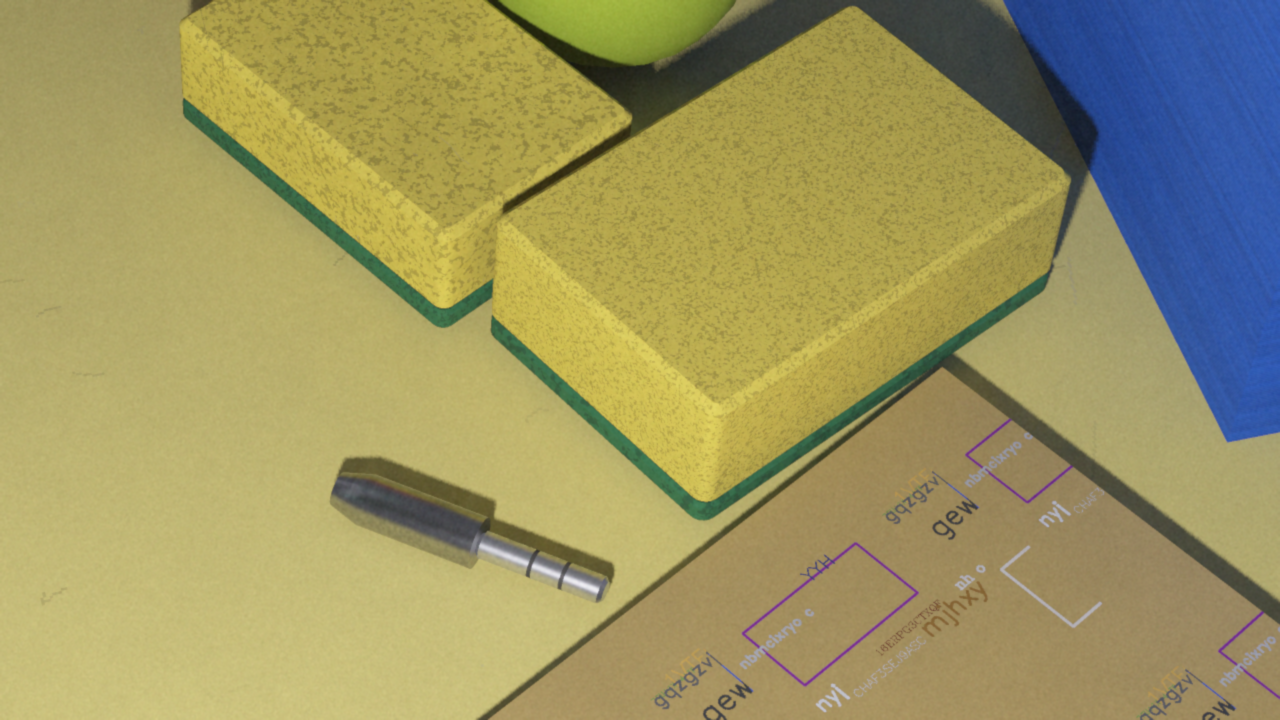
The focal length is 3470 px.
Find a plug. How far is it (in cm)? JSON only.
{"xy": [453, 533], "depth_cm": 75.2}
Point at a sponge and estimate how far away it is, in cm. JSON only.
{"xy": [775, 258], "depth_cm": 77.2}
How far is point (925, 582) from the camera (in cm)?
75.5
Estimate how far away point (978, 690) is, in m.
0.737
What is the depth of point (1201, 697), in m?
0.740
